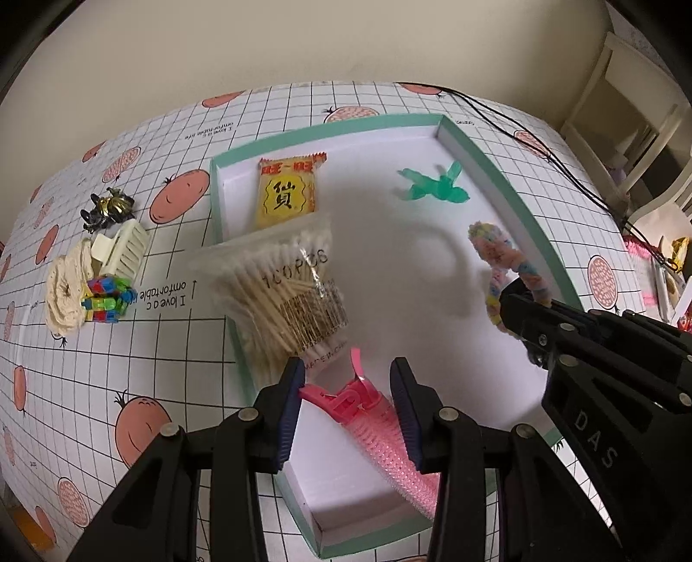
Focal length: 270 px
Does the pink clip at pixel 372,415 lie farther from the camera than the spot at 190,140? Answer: No
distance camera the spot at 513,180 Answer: The depth is 22.1 centimeters.
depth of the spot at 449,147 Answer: Somewhere near 22.3 centimeters.
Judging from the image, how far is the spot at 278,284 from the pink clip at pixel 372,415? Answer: Roughly 7.5 centimeters in a straight line.
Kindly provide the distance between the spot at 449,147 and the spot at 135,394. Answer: ~35.5 centimeters
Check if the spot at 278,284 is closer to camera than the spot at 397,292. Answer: Yes
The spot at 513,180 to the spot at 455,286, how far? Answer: It comes to 16.5 centimeters.
